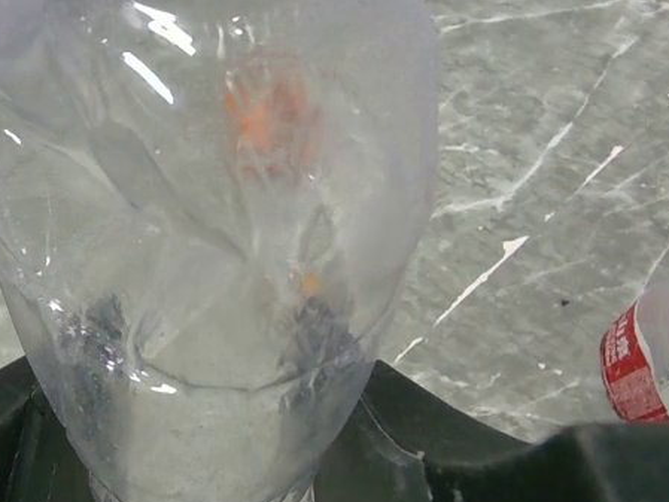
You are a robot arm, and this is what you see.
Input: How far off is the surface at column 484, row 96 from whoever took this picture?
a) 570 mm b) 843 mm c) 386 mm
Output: a
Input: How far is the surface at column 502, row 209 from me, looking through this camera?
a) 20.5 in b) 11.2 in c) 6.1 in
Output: a
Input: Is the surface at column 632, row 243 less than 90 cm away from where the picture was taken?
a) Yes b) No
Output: a
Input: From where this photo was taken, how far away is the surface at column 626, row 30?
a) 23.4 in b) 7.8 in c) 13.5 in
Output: a
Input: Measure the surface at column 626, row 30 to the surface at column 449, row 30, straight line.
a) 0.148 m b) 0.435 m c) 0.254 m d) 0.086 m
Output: a
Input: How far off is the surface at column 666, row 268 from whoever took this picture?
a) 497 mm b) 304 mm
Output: a
